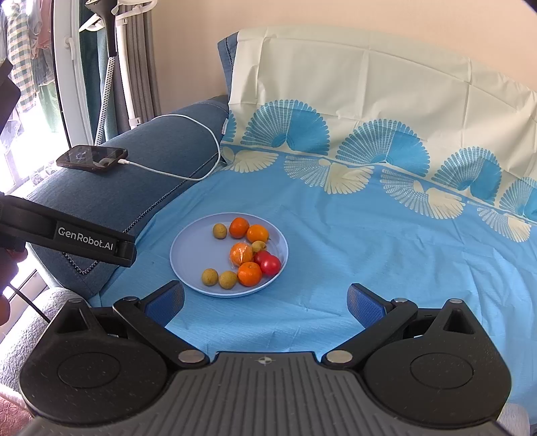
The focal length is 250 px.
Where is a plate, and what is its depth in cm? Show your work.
Position in the image: (194, 252)
Endpoints: (169, 255), (288, 255)
Size in pixels = 288 − 169 = 119 px
Real size ≈ 19.0 cm
Depth = focal length × real size ÷ size in pixels = 250 × 19.0 ÷ 119 = 39.9 cm
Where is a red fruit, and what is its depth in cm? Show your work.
Position in the image: (271, 265)
Endpoints: (263, 273), (278, 258)
Size in pixels = √((278 − 263)² + (273 − 258)²) = 21 px
Real size ≈ 3.0 cm
Depth = focal length × real size ÷ size in pixels = 250 × 3.0 ÷ 21 = 35.7 cm
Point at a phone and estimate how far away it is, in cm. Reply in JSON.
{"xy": [86, 158], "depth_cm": 36.3}
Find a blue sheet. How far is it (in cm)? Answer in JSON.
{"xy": [362, 236], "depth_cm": 45.5}
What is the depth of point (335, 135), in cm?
64.0
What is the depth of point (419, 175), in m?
0.568
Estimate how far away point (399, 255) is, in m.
0.413
